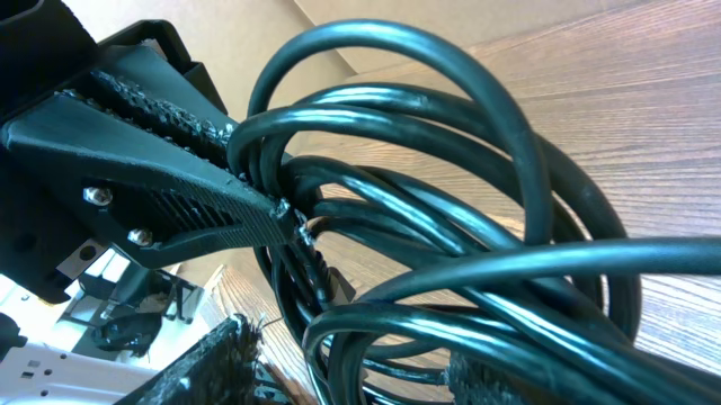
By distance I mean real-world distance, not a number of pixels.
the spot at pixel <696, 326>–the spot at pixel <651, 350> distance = 39 millimeters
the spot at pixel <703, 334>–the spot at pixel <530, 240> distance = 356 millimeters
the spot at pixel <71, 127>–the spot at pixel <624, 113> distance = 545 millimeters
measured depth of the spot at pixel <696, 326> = 303 millimeters
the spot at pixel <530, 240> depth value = 68 millimeters
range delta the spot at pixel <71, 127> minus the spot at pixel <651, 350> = -217 millimeters
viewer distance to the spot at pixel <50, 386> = 339 millimeters
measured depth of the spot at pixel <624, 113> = 448 millimeters
